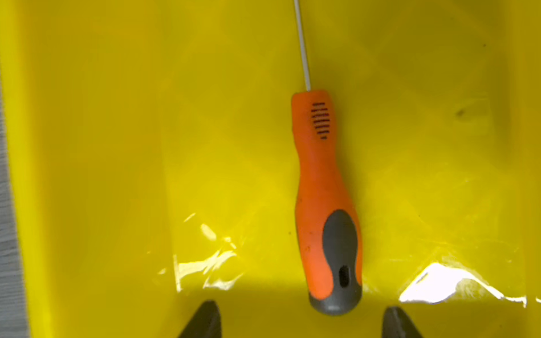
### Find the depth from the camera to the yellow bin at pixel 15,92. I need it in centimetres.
around 12.3 centimetres

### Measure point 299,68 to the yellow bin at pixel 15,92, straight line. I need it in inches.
around 3.9 inches

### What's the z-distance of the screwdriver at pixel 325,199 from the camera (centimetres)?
around 14.8 centimetres

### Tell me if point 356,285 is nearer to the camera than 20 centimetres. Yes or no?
yes

